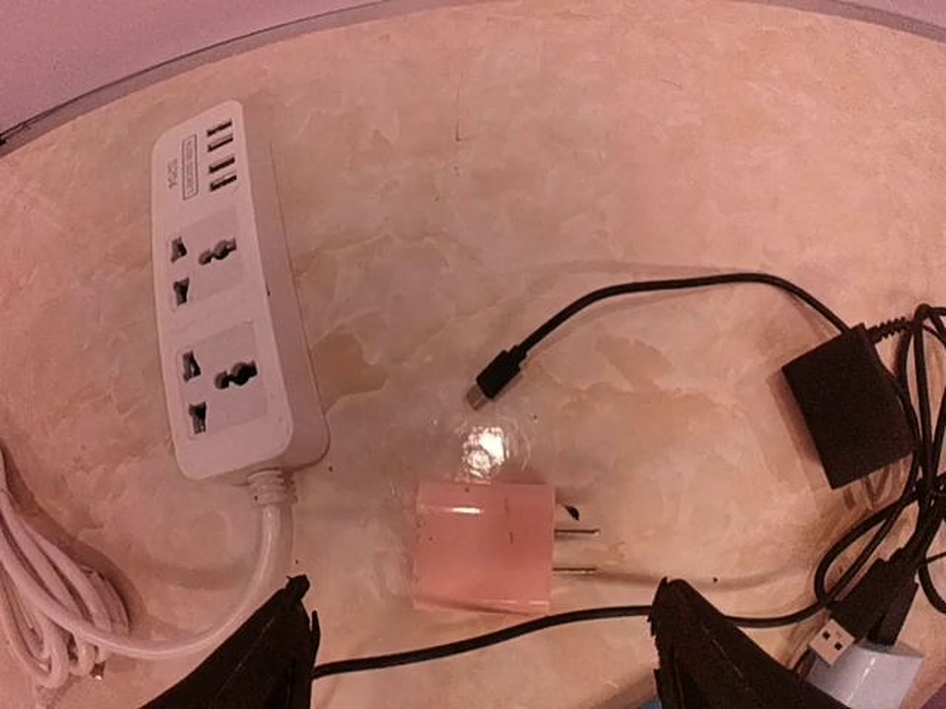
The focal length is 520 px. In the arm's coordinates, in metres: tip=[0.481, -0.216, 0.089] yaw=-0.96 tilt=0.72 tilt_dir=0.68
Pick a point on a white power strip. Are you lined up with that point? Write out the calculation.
White power strip: at (228, 333)
Going straight down, the gripper lands at: (492, 573)
Offset right in the picture ≈ -0.089 m
Offset up in the picture ≈ 0.078 m
Picture right, in the arm's axes = (cos(yaw), sin(yaw)) = (cos(-0.96), sin(-0.96)) = (0.574, -0.819)
Picture up, in the arm's axes = (-sin(yaw), cos(yaw)) = (0.819, 0.574)
Move = offset right × picture right + offset up × picture up = -0.089 × (0.574, -0.819) + 0.078 × (0.819, 0.574) = (0.013, 0.118) m
Target = tip + move = (0.481, -0.216) + (0.013, 0.118) = (0.494, -0.098) m
Length of the move = √(0.013² + 0.118²) = 0.119 m
Lined up (within 0.02 m)? 0.119 ≥ 0.02, so no
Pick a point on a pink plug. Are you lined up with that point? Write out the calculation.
Pink plug: at (485, 544)
Going straight down, the gripper lands at: (492, 573)
Offset right in the picture ≈ -0.002 m
Offset up in the picture ≈ 0.009 m
Picture right, in the arm's axes = (cos(yaw), sin(yaw)) = (cos(-0.96), sin(-0.96)) = (0.574, -0.819)
Picture up, in the arm's axes = (-sin(yaw), cos(yaw)) = (0.819, 0.574)
Move = offset right × picture right + offset up × picture up = -0.002 × (0.574, -0.819) + 0.009 × (0.819, 0.574) = (0.006, 0.007) m
Target = tip + move = (0.481, -0.216) + (0.006, 0.007) = (0.487, -0.209) m
Length of the move = √(0.006² + 0.007²) = 0.009 m
Lined up (within 0.02 m)? 0.009 < 0.02, so yes
